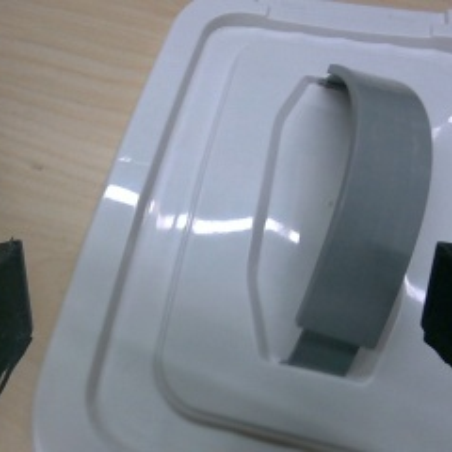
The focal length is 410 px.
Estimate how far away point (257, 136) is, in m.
0.18
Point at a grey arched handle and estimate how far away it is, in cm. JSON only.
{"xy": [377, 219], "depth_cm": 11.7}
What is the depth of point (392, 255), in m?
0.12
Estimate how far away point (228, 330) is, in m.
0.14
